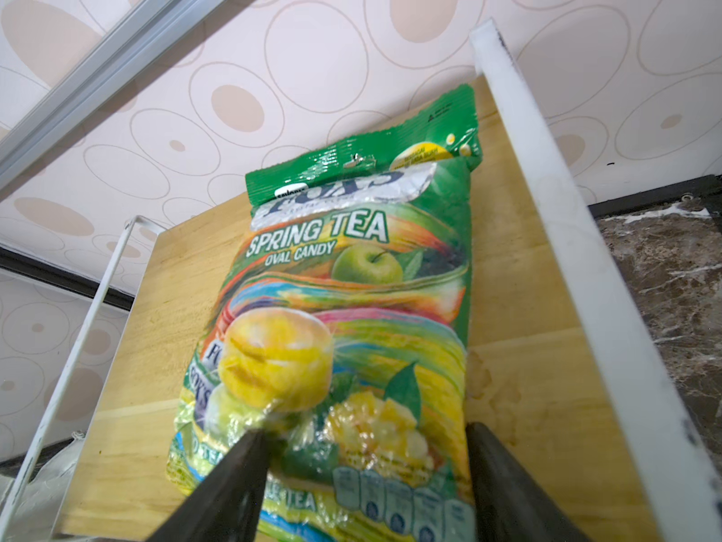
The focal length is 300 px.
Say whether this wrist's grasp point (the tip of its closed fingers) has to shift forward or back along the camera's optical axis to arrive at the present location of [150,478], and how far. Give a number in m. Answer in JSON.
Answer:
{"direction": "forward", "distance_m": 0.064}

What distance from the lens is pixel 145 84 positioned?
1.093 ft

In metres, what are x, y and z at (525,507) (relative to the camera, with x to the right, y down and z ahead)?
(0.034, 0.045, 0.061)

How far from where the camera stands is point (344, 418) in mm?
81

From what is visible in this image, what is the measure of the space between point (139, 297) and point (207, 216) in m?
0.081

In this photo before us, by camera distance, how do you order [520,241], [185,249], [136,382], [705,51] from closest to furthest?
[520,241]
[136,382]
[185,249]
[705,51]

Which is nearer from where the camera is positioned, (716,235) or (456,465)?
(456,465)

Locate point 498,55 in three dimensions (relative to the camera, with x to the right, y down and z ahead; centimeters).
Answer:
(6.0, -8.8, 13.0)

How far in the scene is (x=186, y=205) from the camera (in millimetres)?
511

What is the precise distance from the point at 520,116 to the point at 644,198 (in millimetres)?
448

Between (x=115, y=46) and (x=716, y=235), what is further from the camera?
(x=716, y=235)

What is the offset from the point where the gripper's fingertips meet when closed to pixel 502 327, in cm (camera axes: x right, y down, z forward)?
(5.0, -3.1, 1.3)

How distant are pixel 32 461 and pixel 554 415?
0.259 meters

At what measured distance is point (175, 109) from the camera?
0.358m

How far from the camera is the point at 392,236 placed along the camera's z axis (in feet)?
0.324

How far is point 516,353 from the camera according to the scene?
102 mm

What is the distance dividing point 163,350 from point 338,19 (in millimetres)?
290

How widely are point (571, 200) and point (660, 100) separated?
1.229 feet

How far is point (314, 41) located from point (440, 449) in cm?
33.1

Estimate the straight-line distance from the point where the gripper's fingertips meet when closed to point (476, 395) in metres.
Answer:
0.041

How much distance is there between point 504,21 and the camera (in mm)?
263

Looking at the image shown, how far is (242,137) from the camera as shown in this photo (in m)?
0.389

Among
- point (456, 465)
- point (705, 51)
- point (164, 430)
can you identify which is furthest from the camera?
point (705, 51)

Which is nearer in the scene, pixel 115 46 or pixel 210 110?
pixel 115 46

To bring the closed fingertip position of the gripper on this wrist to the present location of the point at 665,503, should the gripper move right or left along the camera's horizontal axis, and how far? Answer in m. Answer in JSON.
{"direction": "right", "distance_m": 0.058}

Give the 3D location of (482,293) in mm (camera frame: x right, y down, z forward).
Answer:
(47, 8, 116)

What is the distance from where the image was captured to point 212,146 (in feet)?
1.321
